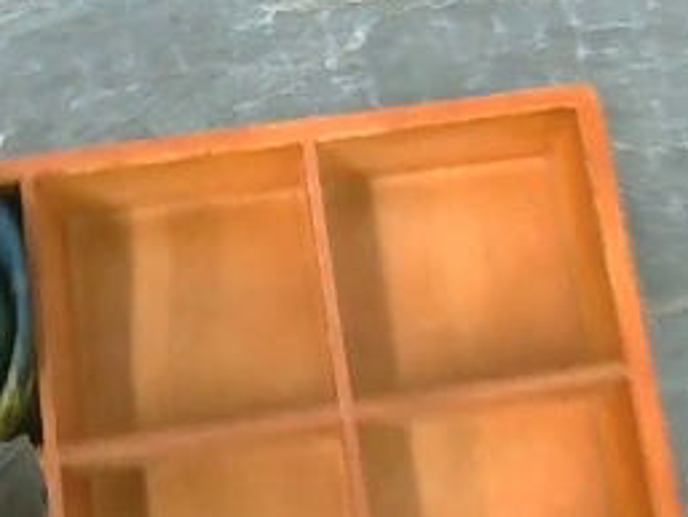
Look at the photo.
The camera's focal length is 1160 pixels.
Give me the direct distance from the surface at (641, 132) to the surface at (108, 255). Answer in cm. Just the number.
18.5
How far are the surface at (100, 389) and the surface at (418, 354) from each other? Answer in cm. Just the number.
10.3
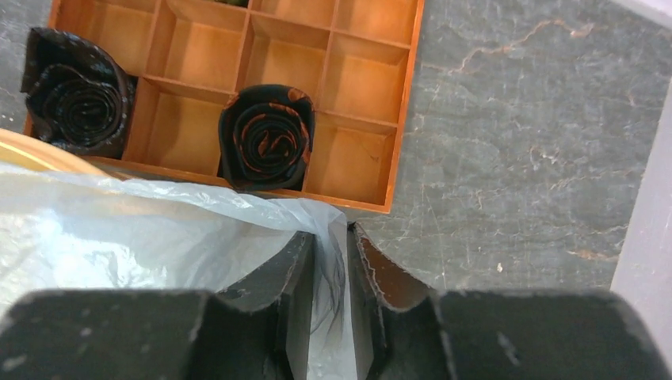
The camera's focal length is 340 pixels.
Give me the direct distance from the surface at (475, 189) to the surface at (344, 74). Answer in cm. Just the number.
20.5
How far are the surface at (361, 272) and the surface at (589, 196) from each other? Answer in cm. Just the number.
45.4
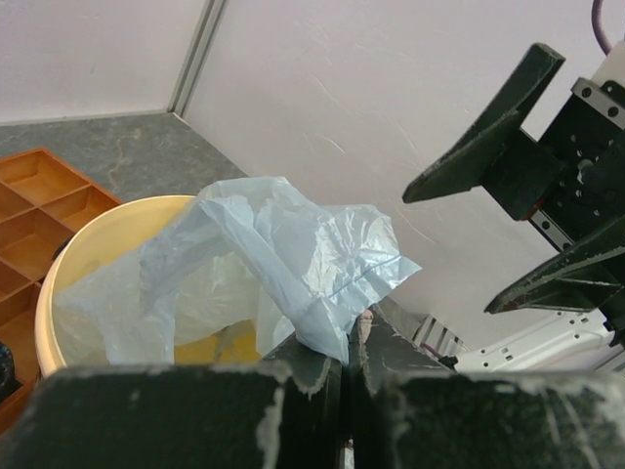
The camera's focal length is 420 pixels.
Give me the direct distance from the surface at (15, 93) to the surface at (281, 29). Answer in cm. Just the number.
45.4
How far are the surface at (3, 93) and the surface at (455, 438) from each other? Answer in cm. Just the number.
83.9
